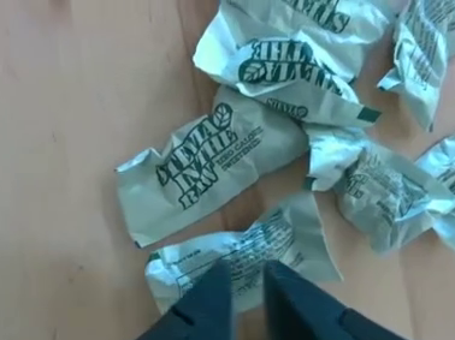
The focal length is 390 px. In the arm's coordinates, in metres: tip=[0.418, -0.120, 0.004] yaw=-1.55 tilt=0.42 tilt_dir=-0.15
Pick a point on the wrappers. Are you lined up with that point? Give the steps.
Wrappers: pixel (211, 157)
Where the gripper would land: (255, 279)
Error right in the picture ≈ -0.012 m
Error up in the picture ≈ 0.035 m
Picture right, in the arm's axes = (cos(yaw), sin(yaw)) = (cos(-1.55), sin(-1.55)) = (0.021, -1.000)
Picture up, in the arm's axes = (-sin(yaw), cos(yaw)) = (1.000, 0.021)
Move = error right * picture right + error up * picture up = -0.012 * (0.021, -1.000) + 0.035 * (1.000, 0.021) = (0.035, 0.013) m
New position = tip + move = (0.418, -0.120) + (0.035, 0.013) = (0.453, -0.107) m
Distance to move = sqrt(0.035^2 + 0.013^2) = 0.037 m
Lined up (within 0.02 m)? 0.037 >= 0.02, so no
